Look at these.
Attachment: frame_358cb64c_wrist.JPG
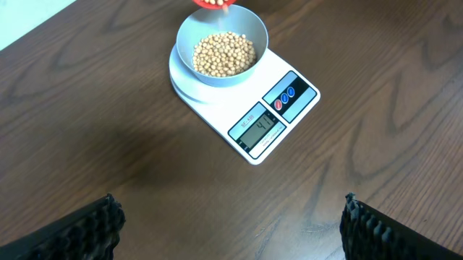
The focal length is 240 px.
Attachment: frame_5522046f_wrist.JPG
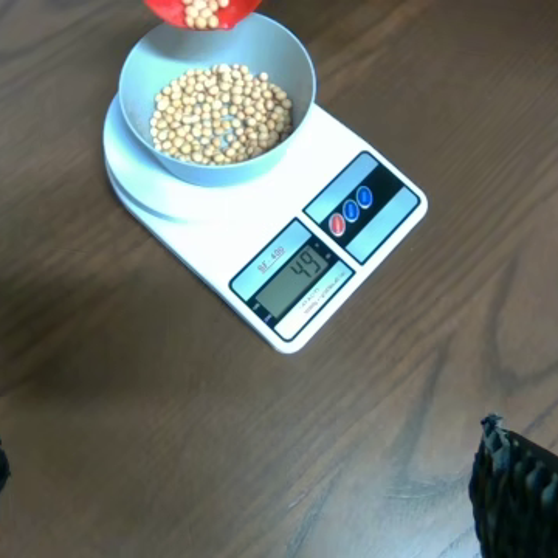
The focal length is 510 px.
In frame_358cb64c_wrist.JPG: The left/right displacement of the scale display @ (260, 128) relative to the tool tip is 4 centimeters to the right.
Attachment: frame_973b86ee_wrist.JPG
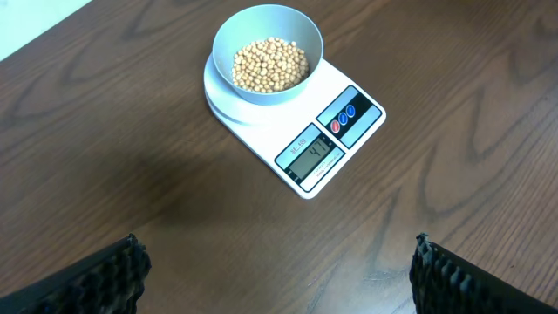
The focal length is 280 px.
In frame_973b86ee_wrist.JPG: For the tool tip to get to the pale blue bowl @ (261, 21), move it 2 centimeters to the left, 7 centimeters up and 31 centimeters forward.
